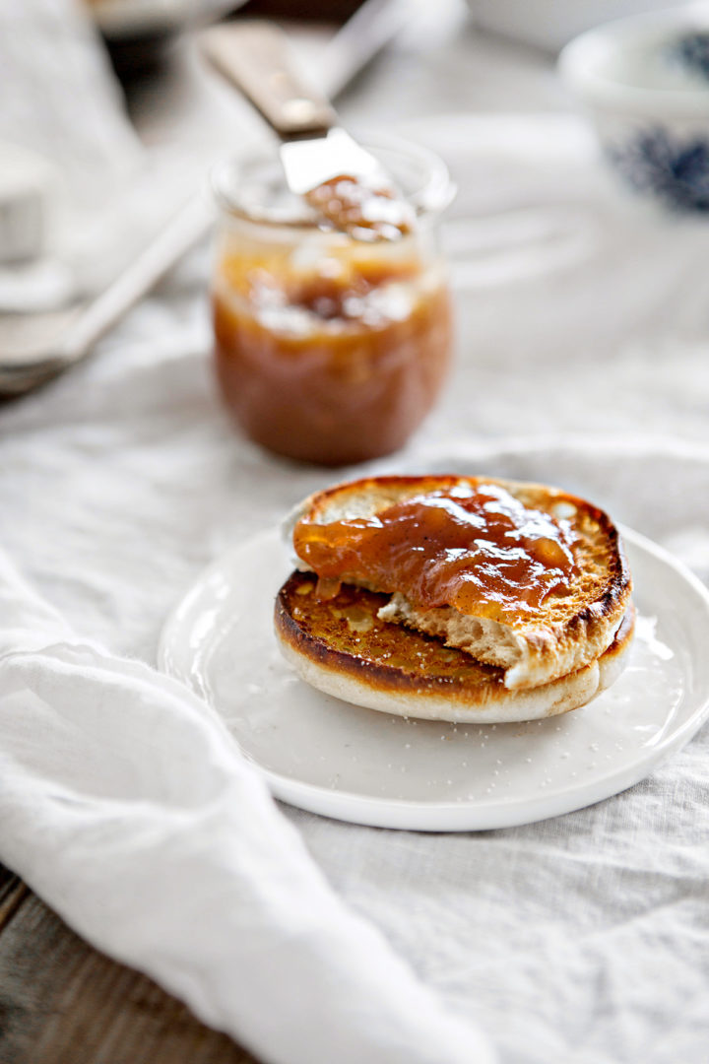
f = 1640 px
Operator: How long do you think the toasted english muffin at (418, 662) is?
Robot: That's around 3.1 inches.
Operator: 2 inches: is the glass jar at (328, 313) wider than that?
Robot: Yep
Operator: 1.3 inches wide hole, the wooden knife handle pass or not
Robot: Yep
Operator: How long is the amber colored jam at (449, 550)?
Robot: 2.8 inches, roughly.
Operator: Length of the straight line joining the glass jar at (328, 313) and the toasted english muffin at (418, 662)?
Robot: Straight line: 6.6 inches.
Operator: Which object, the toasted english muffin at (418, 662) or the wooden knife handle, has more distance to the camera?
Robot: The wooden knife handle is the more distant one.
